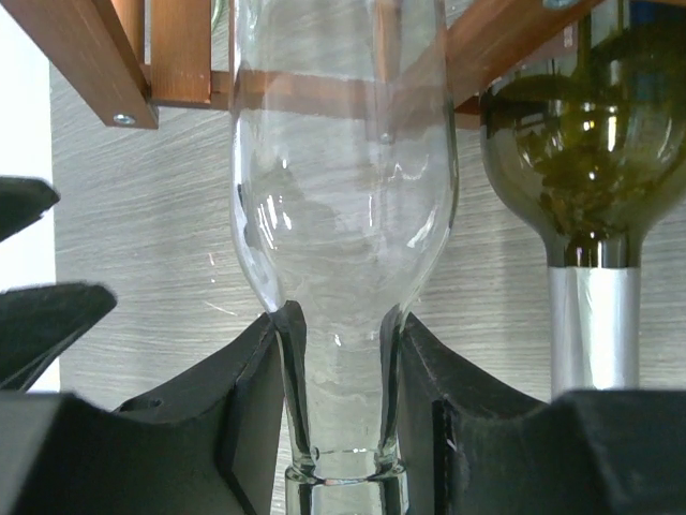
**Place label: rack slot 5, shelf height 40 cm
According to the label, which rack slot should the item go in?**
Slot 5

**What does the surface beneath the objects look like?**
Grey with a wood-like grain

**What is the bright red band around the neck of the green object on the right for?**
The band is silver, not red

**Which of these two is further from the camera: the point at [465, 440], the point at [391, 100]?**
the point at [391, 100]

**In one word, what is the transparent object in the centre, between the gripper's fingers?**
Bottle

